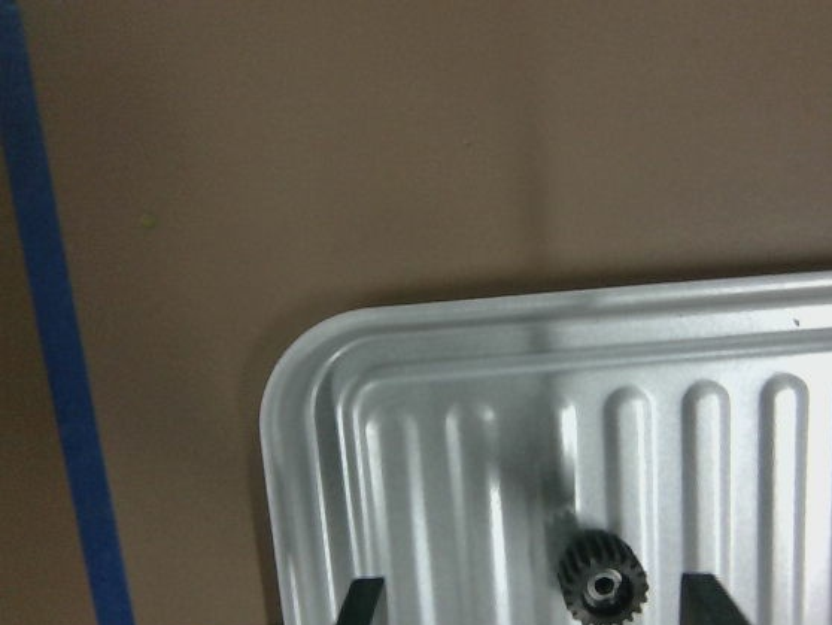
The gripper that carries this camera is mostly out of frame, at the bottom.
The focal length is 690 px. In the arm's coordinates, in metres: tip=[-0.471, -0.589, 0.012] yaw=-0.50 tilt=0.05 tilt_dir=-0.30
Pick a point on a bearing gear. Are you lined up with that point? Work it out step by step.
Bearing gear: at (600, 583)
Where the gripper would land: (521, 568)
Error right in the picture ≈ 0.019 m
Error up in the picture ≈ -0.002 m
Picture right, in the arm's axes = (cos(yaw), sin(yaw)) = (cos(-0.50), sin(-0.50)) = (0.878, -0.479)
Picture up, in the arm's axes = (-sin(yaw), cos(yaw)) = (0.479, 0.878)
Move = error right · picture right + error up · picture up = 0.019 · (0.878, -0.479) + (-0.002) · (0.479, 0.878) = (0.016, -0.011) m
Goal = tip + move = (-0.471, -0.589) + (0.016, -0.011) = (-0.455, -0.600) m
Distance to move = √(0.016² + (-0.011)²) = 0.019 m
Lined up (within 0.02 m)? 0.019 < 0.02, so yes
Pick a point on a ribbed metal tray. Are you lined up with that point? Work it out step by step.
Ribbed metal tray: at (449, 433)
Where the gripper would land: (521, 568)
Error right in the picture ≈ -0.017 m
Error up in the picture ≈ 0.037 m
Picture right, in the arm's axes = (cos(yaw), sin(yaw)) = (cos(-0.50), sin(-0.50)) = (0.878, -0.479)
Picture up, in the arm's axes = (-sin(yaw), cos(yaw)) = (0.479, 0.878)
Move = error right · picture right + error up · picture up = -0.017 · (0.878, -0.479) + 0.037 · (0.479, 0.878) = (0.003, 0.041) m
Goal = tip + move = (-0.471, -0.589) + (0.003, 0.041) = (-0.468, -0.548) m
Distance to move = √(0.003² + 0.041²) = 0.041 m
Lined up (within 0.02 m)? 0.041 ≥ 0.02, so no
